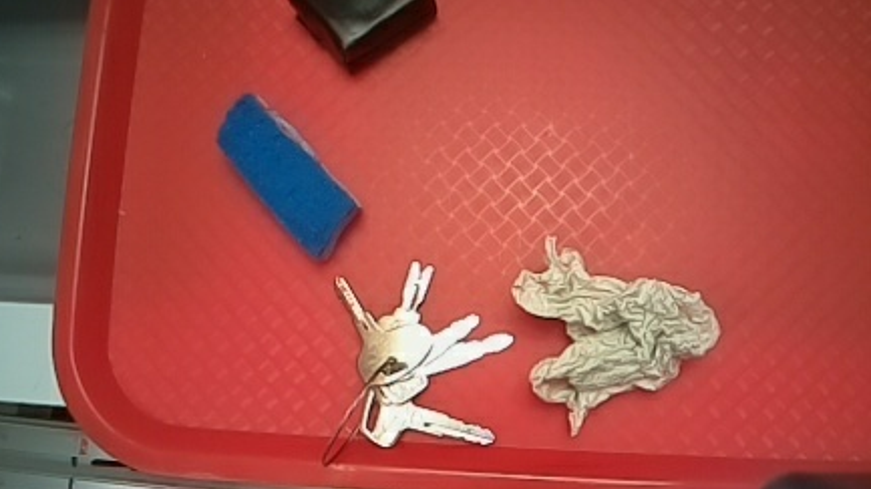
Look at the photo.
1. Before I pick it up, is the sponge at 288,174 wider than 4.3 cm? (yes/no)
no
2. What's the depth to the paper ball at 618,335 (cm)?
~25.8 cm
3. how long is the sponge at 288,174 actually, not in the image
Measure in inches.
~2.8 in
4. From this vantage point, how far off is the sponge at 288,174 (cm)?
~26.9 cm
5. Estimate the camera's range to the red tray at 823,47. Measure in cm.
~29.0 cm
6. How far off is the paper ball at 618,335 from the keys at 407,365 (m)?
~0.087 m
